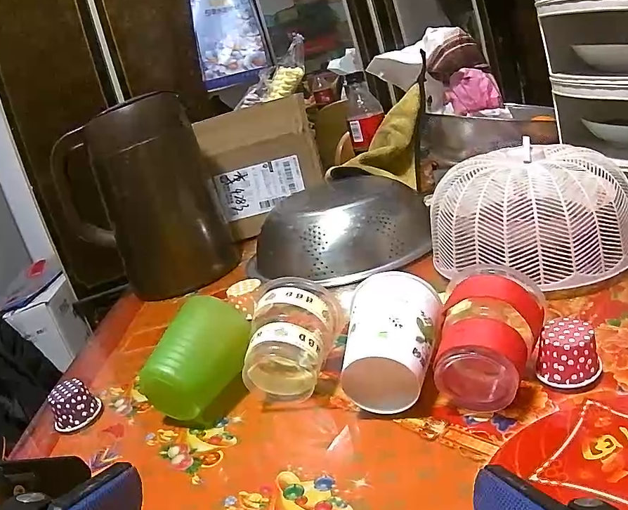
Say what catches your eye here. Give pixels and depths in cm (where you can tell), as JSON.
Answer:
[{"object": "red band", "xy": [485, 339]}, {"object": "clear labelled cup", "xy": [289, 339]}, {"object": "white paper cup", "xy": [386, 343], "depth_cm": 30.2}, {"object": "green plastic cup", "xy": [193, 358], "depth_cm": 35.5}]

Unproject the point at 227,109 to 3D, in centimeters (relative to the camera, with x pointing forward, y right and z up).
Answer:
(110.6, -18.4, 32.2)

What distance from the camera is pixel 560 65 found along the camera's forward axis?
0.556m

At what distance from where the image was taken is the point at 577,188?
0.395 meters

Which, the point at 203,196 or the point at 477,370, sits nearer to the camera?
the point at 477,370

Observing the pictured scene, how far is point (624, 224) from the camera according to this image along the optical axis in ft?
1.298

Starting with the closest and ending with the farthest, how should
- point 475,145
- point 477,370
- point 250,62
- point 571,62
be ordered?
point 477,370 < point 571,62 < point 475,145 < point 250,62

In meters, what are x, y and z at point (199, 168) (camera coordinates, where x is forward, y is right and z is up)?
(0.633, -0.140, 0.110)

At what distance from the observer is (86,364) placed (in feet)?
1.686

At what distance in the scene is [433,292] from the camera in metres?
0.349

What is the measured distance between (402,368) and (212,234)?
1.324 ft

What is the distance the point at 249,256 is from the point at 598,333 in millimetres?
466

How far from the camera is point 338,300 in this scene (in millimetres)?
497

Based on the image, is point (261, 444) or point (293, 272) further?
point (293, 272)

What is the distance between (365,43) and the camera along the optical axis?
1.140 metres

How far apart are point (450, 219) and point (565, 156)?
0.434ft

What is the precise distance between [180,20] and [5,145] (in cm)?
93.8

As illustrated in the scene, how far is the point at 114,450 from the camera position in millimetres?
357
